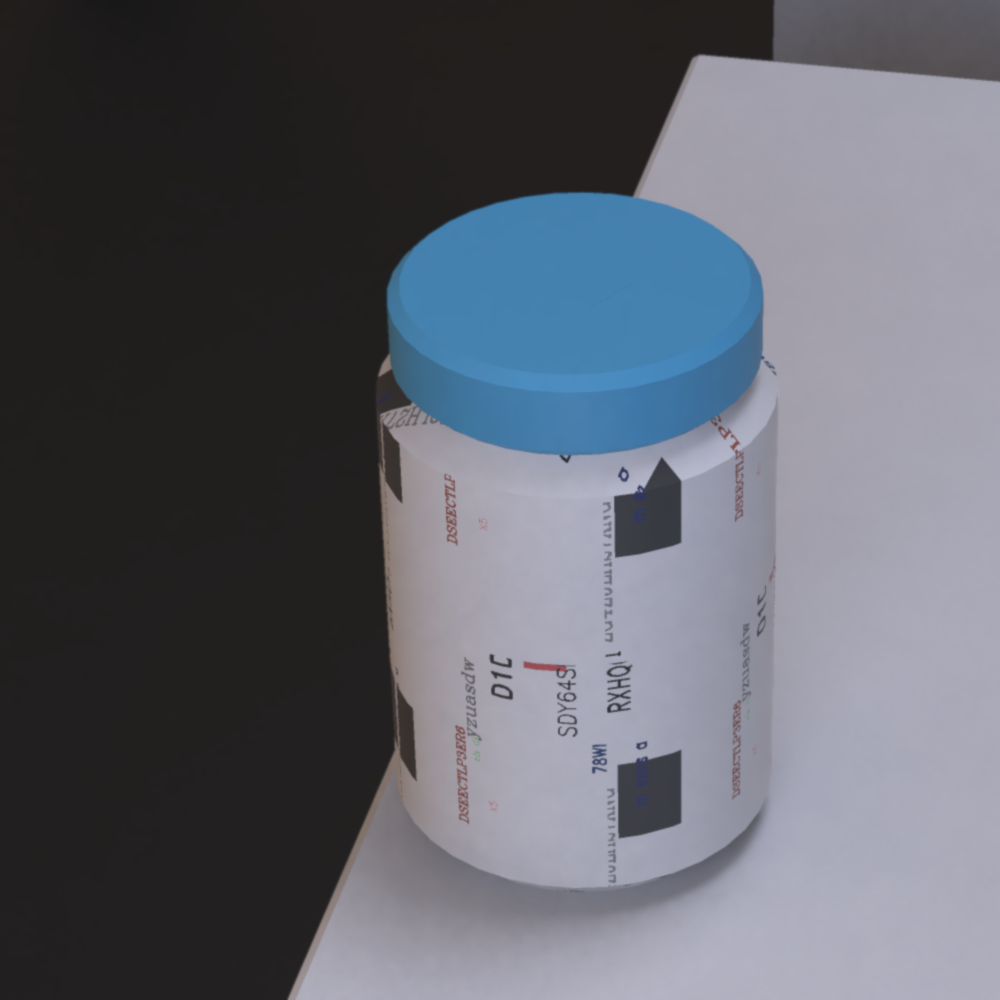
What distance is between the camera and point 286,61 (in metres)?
2.662

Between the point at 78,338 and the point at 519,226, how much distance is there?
1767 millimetres

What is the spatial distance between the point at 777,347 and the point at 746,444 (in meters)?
0.187

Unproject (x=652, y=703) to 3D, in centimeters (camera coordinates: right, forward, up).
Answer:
(2.5, 60.8, -3.3)

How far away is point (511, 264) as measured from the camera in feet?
1.980

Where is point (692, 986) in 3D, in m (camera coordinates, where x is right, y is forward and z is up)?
(0.032, 0.616, -0.080)

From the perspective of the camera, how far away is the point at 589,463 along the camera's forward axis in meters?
0.584

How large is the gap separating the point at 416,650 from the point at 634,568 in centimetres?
4.6

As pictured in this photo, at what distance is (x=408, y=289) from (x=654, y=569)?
6.0cm

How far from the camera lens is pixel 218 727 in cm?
202.3

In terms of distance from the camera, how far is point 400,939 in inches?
24.70

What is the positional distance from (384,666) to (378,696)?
2.7cm

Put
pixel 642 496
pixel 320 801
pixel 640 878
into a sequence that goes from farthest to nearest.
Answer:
pixel 320 801
pixel 640 878
pixel 642 496

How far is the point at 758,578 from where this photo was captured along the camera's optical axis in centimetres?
61.4

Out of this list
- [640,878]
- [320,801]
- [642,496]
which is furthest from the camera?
[320,801]

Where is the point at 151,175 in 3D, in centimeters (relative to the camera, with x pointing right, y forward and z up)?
(-23.6, 253.0, 22.0)

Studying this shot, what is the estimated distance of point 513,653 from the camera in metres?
0.603

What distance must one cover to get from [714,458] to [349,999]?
0.360ft

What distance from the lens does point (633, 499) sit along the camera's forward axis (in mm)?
584

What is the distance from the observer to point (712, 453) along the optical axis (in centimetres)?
59.0

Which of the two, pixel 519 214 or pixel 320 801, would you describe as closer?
pixel 519 214
